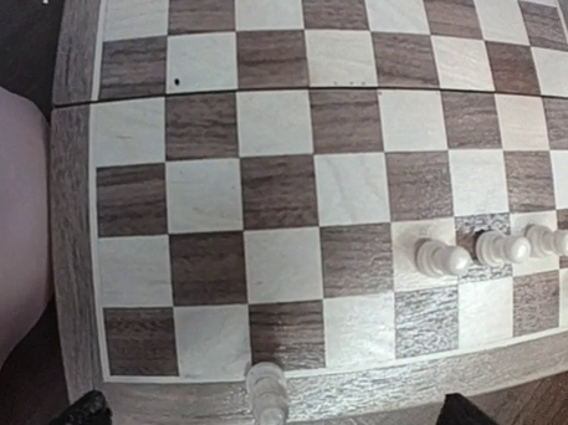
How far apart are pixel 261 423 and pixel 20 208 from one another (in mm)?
128

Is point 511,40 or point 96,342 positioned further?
point 511,40

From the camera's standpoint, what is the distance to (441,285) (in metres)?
0.173

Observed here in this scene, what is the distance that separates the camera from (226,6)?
17.4cm

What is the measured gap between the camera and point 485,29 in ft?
0.601

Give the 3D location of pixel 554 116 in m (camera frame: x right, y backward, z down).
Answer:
(0.141, -0.183, -0.049)

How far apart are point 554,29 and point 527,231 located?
0.118m

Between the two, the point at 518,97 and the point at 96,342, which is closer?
the point at 96,342

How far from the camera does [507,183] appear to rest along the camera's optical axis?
178mm

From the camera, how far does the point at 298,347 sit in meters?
0.167

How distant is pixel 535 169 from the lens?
18.0 centimetres

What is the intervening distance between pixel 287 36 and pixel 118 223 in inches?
4.28

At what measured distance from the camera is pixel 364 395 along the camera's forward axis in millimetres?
168

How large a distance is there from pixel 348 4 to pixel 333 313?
140 mm

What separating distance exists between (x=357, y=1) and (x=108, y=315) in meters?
0.179

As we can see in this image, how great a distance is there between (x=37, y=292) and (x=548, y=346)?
0.250 meters

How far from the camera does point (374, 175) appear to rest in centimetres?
17.3

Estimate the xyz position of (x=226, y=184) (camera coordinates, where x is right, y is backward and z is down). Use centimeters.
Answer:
(-2.3, -16.8, -1.1)

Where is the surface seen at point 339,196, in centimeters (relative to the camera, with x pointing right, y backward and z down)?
(2.3, -17.2, -0.6)

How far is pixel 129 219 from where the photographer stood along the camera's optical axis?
0.164 m
